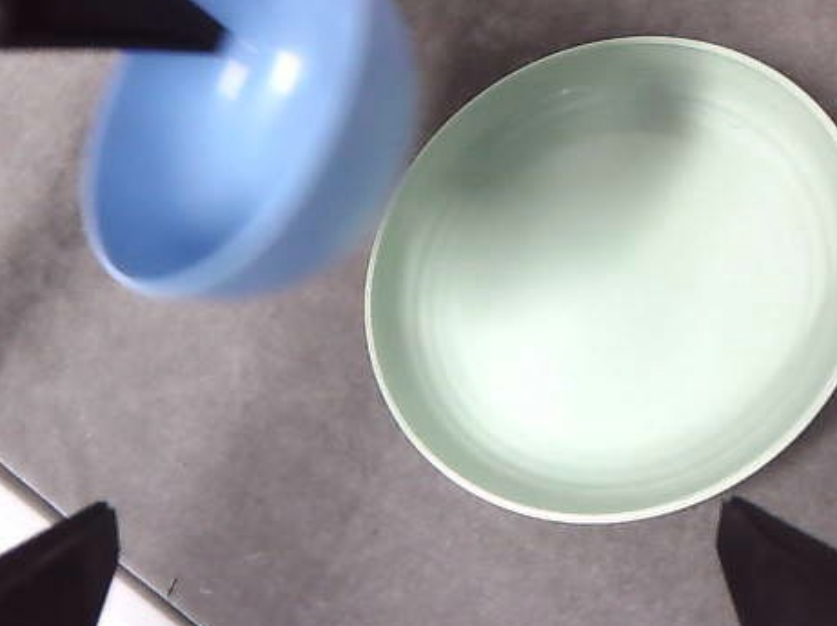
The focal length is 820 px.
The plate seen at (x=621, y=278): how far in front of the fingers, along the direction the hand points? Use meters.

0.217 meters.

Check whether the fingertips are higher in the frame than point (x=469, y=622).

Yes.

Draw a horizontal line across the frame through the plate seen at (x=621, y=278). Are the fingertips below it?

Yes.

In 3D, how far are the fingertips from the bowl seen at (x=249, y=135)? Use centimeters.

Roughly 27.9 centimeters.

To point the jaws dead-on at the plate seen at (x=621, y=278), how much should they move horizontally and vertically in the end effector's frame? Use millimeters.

Shift 83 millimeters to the right and 30 millimeters down.

